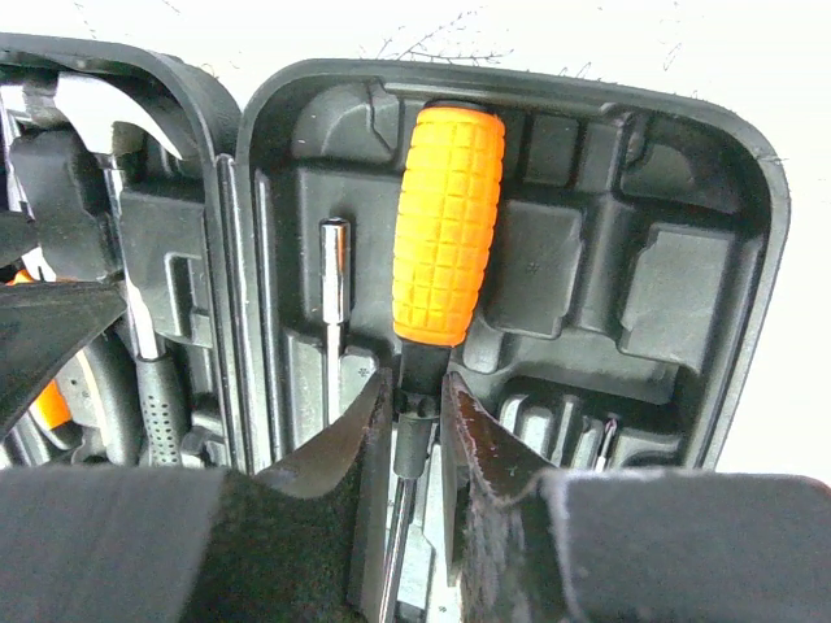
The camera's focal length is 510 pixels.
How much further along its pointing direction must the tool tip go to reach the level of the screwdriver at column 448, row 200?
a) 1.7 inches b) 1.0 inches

b)

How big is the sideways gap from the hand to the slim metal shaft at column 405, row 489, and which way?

Left by 0.2 inches.

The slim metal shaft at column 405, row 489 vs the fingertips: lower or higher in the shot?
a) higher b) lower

b)

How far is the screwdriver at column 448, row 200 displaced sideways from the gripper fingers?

Right by 0.3 inches.

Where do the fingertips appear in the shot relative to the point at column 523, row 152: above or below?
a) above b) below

b)

